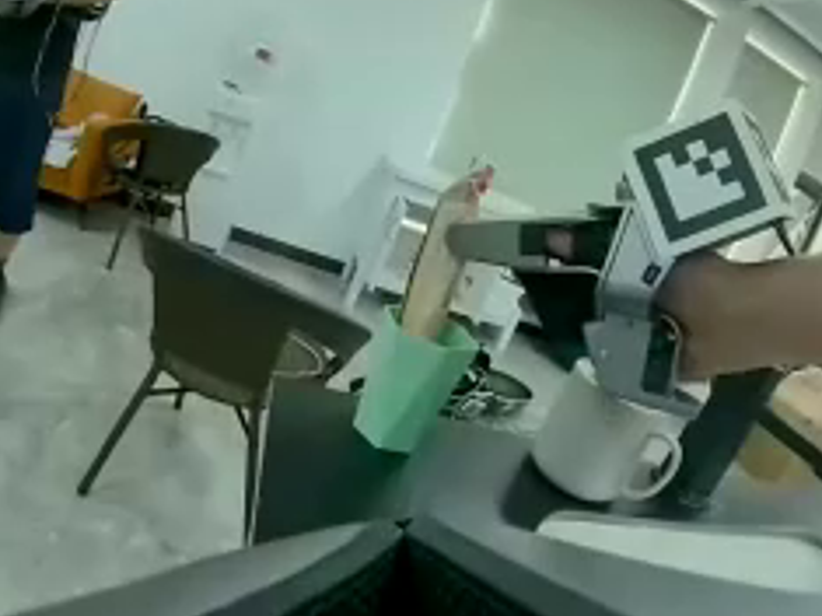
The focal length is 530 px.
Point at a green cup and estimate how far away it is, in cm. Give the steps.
Location: (407, 376)
Endpoints: (371, 362), (446, 400)
Apparent span = sqrt((446 - 371)^2 + (400 - 362)^2) = 84 px
Real span: about 6.0 cm
Distance = focal length * real span / apparent span = 530 * 6.0 / 84 = 37.9 cm
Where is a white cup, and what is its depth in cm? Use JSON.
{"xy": [596, 439], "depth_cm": 38.5}
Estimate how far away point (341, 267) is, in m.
3.316
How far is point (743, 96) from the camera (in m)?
3.395
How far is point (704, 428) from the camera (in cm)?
44.7
